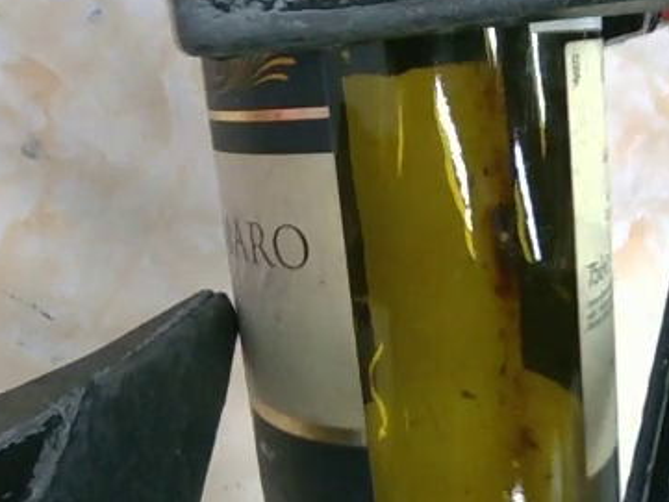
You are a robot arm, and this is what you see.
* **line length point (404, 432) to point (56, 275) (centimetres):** 19.3
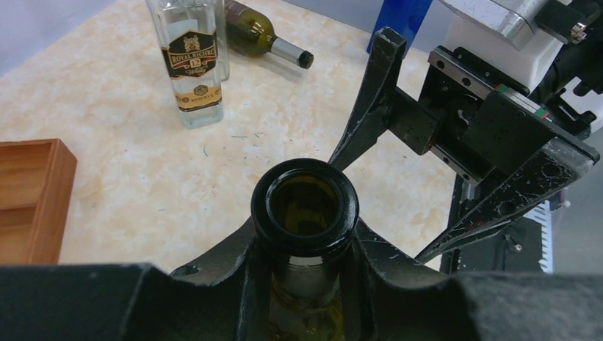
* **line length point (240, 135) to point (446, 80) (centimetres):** 33.2
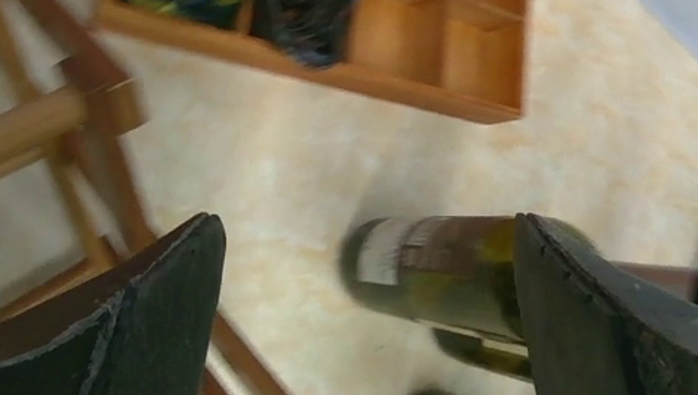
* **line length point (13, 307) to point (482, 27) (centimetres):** 42.9
